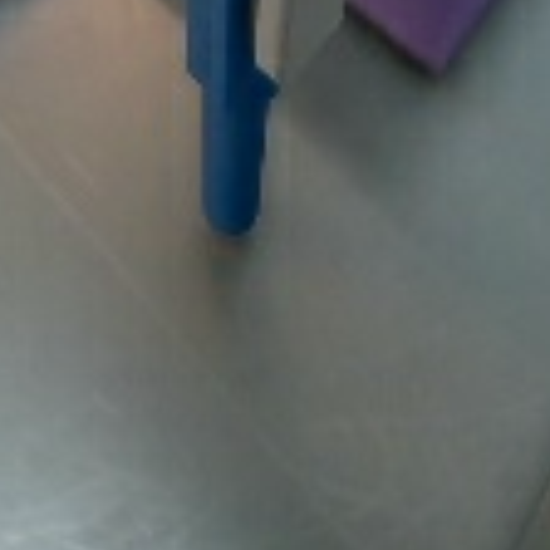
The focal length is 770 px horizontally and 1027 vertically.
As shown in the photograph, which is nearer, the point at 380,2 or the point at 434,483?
the point at 434,483

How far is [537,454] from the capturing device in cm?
19.6

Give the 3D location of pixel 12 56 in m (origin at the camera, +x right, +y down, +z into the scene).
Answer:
(-0.080, -0.049, 0.222)

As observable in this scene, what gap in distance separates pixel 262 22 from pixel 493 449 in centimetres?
10.3

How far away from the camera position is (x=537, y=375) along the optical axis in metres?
0.203

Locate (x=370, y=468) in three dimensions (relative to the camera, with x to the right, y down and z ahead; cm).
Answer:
(2.2, 3.4, 19.1)

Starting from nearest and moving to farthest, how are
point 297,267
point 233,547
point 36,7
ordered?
point 233,547, point 297,267, point 36,7

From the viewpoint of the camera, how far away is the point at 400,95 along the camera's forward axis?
0.753 ft

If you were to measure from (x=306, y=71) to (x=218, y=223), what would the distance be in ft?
0.172

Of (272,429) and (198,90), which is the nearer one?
(272,429)

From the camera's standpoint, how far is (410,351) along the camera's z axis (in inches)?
7.95

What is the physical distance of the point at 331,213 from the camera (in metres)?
0.214

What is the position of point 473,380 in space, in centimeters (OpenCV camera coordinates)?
(4.9, 1.9, 20.1)

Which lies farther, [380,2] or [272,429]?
[380,2]

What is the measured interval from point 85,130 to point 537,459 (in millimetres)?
134

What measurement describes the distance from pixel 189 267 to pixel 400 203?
60mm

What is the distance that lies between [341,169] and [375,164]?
0.40 inches

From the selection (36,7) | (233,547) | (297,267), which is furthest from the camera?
(36,7)

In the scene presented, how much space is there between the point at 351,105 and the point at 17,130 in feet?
0.321

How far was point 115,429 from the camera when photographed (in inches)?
7.37

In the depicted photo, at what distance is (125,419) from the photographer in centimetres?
18.8

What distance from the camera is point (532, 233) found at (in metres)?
0.217

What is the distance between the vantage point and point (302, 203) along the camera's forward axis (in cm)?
21.4
